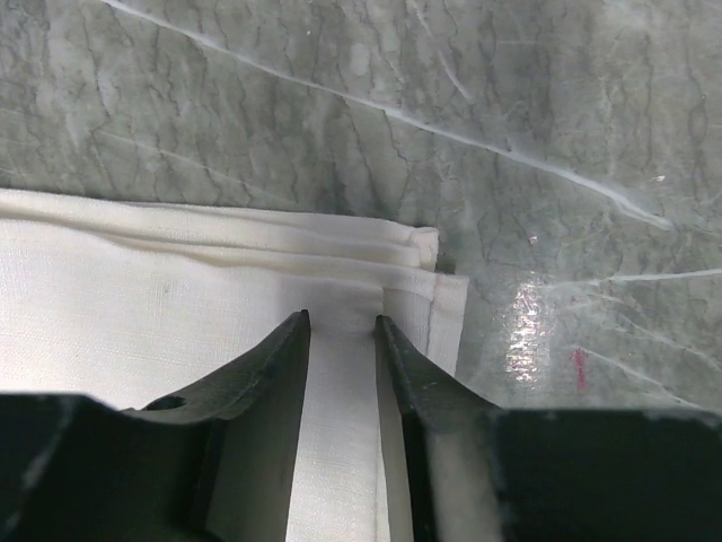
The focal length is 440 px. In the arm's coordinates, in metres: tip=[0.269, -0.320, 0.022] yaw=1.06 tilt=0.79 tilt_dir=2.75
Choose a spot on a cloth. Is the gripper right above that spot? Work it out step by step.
Cloth: at (131, 299)
Spot straight below the gripper: (345, 321)
Error right in the image ≈ -0.081 m
Error up in the image ≈ 0.005 m
Image right, in the arm's axes = (cos(yaw), sin(yaw)) = (cos(1.06), sin(1.06)) = (0.489, 0.872)
Image up, in the arm's axes = (-sin(yaw), cos(yaw)) = (-0.872, 0.489)
Move = error right × image right + error up × image up = -0.081 × (0.489, 0.872) + 0.005 × (-0.872, 0.489) = (-0.044, -0.068) m
Goal = tip + move = (0.269, -0.320) + (-0.044, -0.068) = (0.225, -0.388) m
Length of the move = √((-0.044)² + (-0.068)²) = 0.081 m
Lined up (within 0.02 m)? 0.081 ≥ 0.02, so no
